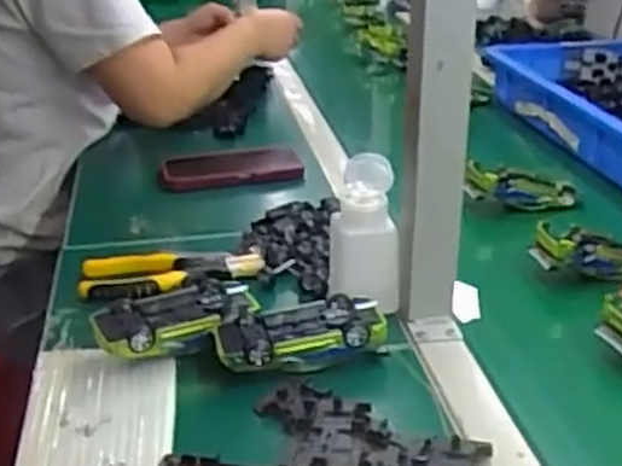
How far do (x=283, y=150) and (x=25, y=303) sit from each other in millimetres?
406

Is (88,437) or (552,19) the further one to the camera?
(552,19)

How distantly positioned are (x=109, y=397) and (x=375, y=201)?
26.4cm

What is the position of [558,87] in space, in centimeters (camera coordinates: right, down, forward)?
(33.2, -19.5, 118.9)

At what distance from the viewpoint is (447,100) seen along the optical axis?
694mm

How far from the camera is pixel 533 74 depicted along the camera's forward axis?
48.27 inches

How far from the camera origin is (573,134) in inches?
44.72

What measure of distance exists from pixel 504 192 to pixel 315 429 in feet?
1.510

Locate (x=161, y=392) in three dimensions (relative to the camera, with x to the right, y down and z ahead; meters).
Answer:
(-0.114, 0.122, 0.672)

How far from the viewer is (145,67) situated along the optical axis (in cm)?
106.0

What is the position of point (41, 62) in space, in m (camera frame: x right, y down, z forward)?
(-0.340, -0.216, 1.114)

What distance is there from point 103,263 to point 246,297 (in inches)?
7.02

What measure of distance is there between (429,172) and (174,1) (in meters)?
1.576

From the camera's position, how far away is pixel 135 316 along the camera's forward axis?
692 mm

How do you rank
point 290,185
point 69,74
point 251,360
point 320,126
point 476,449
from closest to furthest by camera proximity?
point 476,449 → point 251,360 → point 290,185 → point 69,74 → point 320,126

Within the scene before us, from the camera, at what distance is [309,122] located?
132.7 centimetres

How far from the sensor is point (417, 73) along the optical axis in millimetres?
706

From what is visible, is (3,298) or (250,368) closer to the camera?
(250,368)

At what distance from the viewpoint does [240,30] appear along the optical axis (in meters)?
1.303

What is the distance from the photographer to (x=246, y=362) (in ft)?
2.175

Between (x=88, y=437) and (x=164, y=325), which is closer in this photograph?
(x=88, y=437)

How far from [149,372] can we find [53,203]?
53.9cm

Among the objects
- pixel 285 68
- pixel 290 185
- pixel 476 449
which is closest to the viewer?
pixel 476 449
